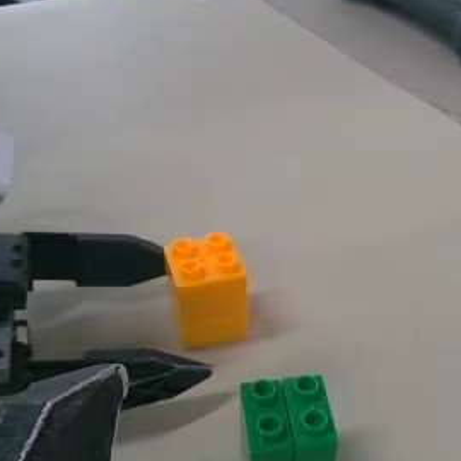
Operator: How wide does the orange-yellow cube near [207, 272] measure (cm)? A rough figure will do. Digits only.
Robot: 3
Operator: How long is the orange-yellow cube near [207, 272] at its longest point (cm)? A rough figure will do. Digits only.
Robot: 4
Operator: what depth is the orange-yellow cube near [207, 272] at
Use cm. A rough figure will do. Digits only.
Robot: 29
